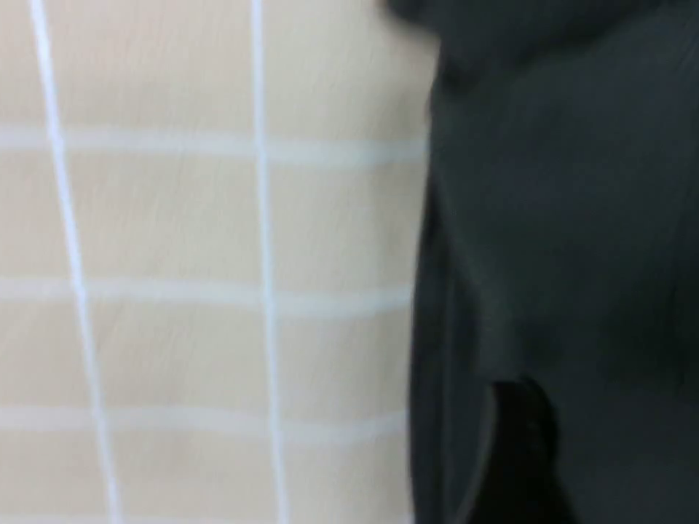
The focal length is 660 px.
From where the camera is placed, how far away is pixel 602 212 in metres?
0.14

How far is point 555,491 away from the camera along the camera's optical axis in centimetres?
8.0

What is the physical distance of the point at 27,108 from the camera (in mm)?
148

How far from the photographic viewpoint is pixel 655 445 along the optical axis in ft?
0.48

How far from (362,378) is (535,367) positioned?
4.7cm

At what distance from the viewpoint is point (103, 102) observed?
0.15m

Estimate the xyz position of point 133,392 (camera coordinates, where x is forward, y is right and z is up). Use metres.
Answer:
(0.175, -0.056, -0.034)

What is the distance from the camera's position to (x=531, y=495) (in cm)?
7.8

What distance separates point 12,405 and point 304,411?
75mm

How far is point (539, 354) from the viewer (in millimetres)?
146

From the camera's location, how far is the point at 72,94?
0.15 meters

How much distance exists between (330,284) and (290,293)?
1.0cm

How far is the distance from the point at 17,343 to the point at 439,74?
12.2cm

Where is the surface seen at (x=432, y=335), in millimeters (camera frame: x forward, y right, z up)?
(155, 20, -17)

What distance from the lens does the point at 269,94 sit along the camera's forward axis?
0.480 ft

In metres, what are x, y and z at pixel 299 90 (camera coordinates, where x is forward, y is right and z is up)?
(0.146, -0.011, 0.038)

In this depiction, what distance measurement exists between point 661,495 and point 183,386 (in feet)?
0.40

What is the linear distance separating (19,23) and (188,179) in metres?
0.04
